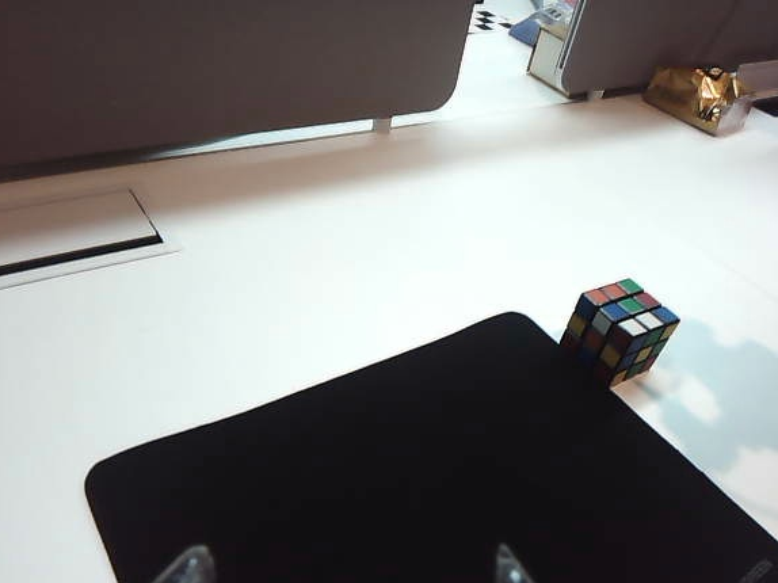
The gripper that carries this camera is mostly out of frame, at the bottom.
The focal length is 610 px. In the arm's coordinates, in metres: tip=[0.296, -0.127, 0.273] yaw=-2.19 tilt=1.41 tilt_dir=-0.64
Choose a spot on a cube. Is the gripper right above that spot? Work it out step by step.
Cube: at (620, 330)
Going straight down, the gripper lands: below the picture
Gap right in the picture: about 0.187 m
Gap up in the picture: about 0.316 m
Picture right, in the arm's axes = (cos(yaw), sin(yaw)) = (cos(-2.19), sin(-2.19)) = (-0.580, -0.814)
Picture up, in the arm's axes = (-sin(yaw), cos(yaw)) = (0.814, -0.580)
Move = gap right * picture right + gap up * picture up = 0.187 * (-0.580, -0.814) + 0.316 * (0.814, -0.580) = (0.149, -0.335) m
New position = tip + move = (0.296, -0.127) + (0.149, -0.335) = (0.445, -0.462) m
Length of the move = sqrt(0.149^2 + (-0.335)^2) = 0.367 m
Lined up (within 0.02 m)? 0.367 >= 0.02, so no
